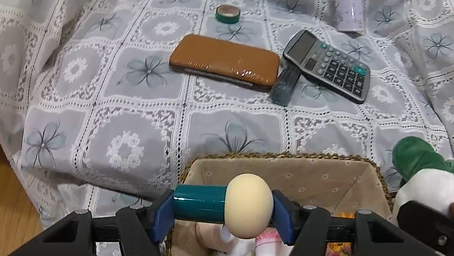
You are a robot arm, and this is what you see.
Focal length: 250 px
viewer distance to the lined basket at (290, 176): 286 mm
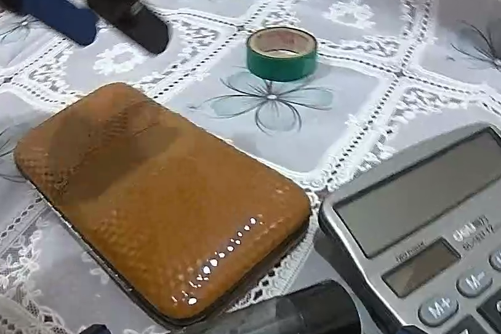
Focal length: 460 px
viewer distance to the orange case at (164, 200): 190 mm
